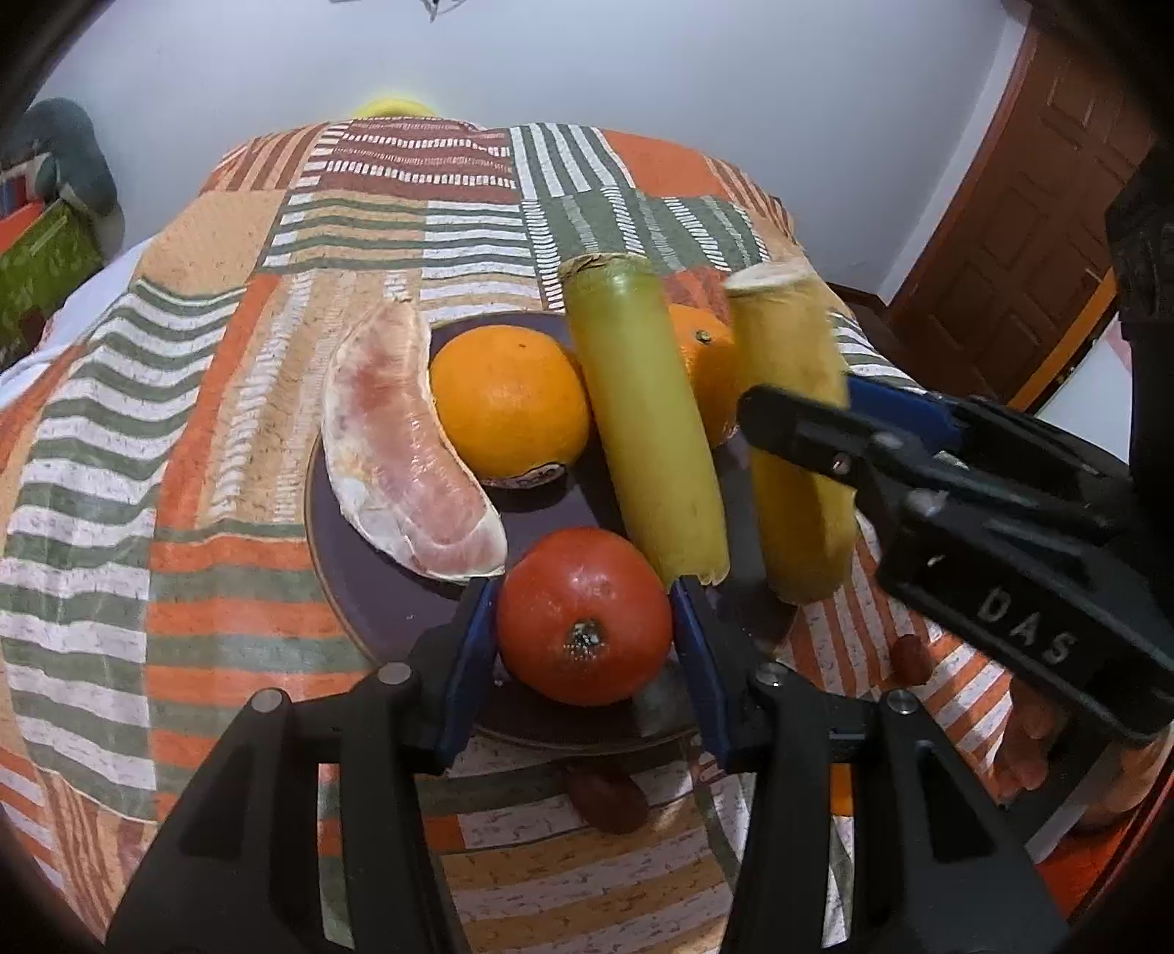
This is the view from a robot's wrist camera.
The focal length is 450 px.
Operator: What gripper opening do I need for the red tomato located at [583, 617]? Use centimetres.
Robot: 4.2 cm.
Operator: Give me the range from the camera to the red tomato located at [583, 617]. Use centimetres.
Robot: 9.6 cm.
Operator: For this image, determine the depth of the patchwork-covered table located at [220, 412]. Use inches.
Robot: 5.9 in.
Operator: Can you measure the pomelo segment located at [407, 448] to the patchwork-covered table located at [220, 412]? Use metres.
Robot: 0.112 m.
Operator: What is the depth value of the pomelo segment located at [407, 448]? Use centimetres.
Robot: 13.1 cm.
